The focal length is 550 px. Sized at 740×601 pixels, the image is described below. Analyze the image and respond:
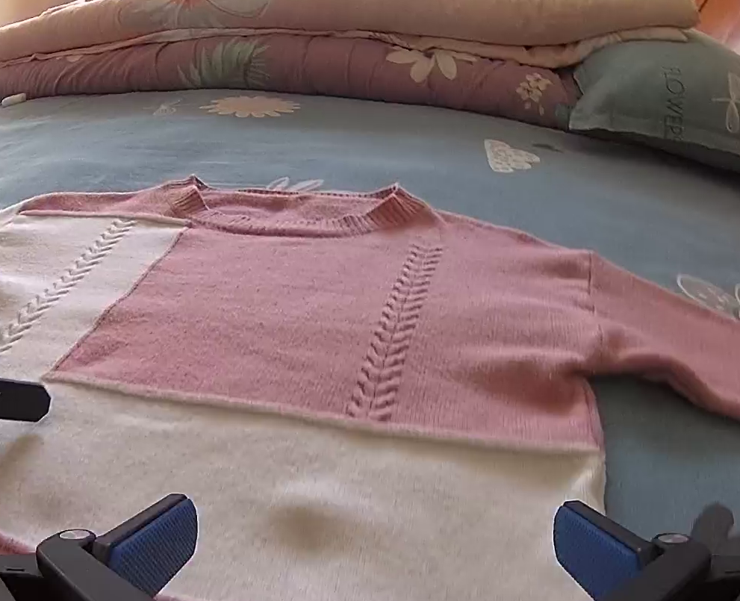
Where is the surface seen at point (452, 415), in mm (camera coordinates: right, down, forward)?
(39, 53, 255)

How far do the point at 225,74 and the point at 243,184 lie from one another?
51.6 centimetres

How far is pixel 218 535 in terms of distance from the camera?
0.19 meters

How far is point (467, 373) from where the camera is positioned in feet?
0.92

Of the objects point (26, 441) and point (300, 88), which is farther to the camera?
point (300, 88)

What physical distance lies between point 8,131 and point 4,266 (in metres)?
0.54

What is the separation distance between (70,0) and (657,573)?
3092 mm

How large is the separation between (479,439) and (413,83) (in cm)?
76.2

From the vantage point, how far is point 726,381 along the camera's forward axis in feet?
0.95

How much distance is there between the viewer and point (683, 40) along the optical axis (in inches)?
30.01

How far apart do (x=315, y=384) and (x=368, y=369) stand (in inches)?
1.14

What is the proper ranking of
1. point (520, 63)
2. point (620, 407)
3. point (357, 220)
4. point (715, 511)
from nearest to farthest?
point (715, 511) < point (620, 407) < point (357, 220) < point (520, 63)

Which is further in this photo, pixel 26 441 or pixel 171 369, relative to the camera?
pixel 171 369

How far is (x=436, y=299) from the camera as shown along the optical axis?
1.114 ft

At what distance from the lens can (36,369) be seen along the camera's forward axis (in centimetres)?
26.5

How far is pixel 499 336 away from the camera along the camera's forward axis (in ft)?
1.00

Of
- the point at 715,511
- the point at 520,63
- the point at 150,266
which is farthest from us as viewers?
the point at 520,63

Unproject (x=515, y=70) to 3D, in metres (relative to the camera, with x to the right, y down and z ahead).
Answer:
(0.238, -0.390, 0.855)

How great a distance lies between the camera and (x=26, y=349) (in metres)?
0.28

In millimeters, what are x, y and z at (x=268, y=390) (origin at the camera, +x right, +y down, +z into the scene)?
(-49, 42, 262)

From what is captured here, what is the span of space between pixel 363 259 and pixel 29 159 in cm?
49.9

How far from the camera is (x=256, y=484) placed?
0.21 m

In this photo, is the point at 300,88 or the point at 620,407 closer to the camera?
the point at 620,407
